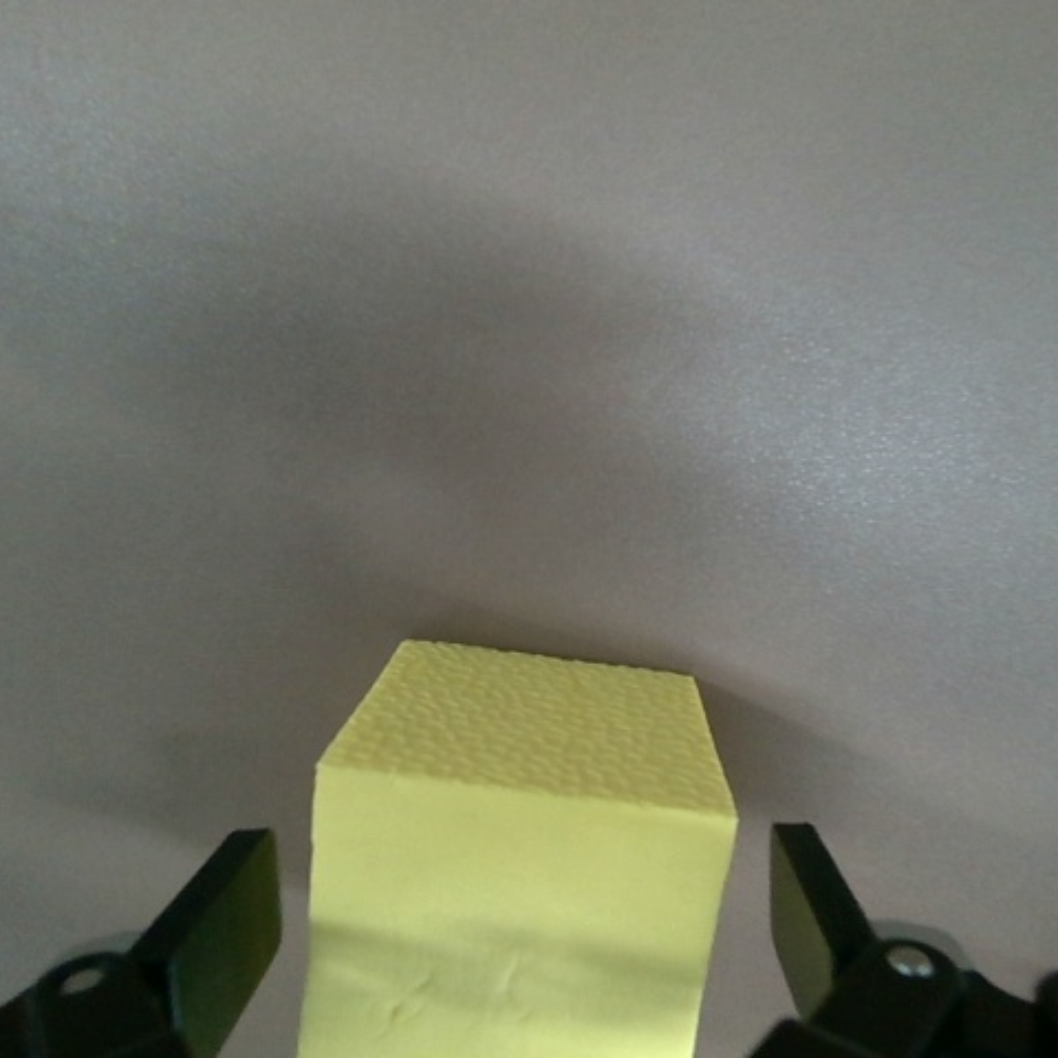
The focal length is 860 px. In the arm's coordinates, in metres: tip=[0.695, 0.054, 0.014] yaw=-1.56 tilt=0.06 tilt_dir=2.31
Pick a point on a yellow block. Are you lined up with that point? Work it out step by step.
Yellow block: pixel (523, 827)
Going straight down, the gripper lands at: (524, 842)
Gap right in the picture ≈ 0.005 m
Gap up in the picture ≈ 0.027 m
Picture right, in the arm's axes = (cos(yaw), sin(yaw)) = (cos(-1.56), sin(-1.56)) = (0.011, -1.000)
Picture up, in the arm's axes = (-sin(yaw), cos(yaw)) = (1.000, 0.011)
Move = gap right × picture right + gap up × picture up = 0.005 × (0.011, -1.000) + 0.027 × (1.000, 0.011) = (0.027, -0.005) m
Target = tip + move = (0.695, 0.054) + (0.027, -0.005) = (0.722, 0.049) m
Length of the move = √(0.027² + (-0.005)²) = 0.027 m
Lined up (within 0.02 m)? 0.027 ≥ 0.02, so no
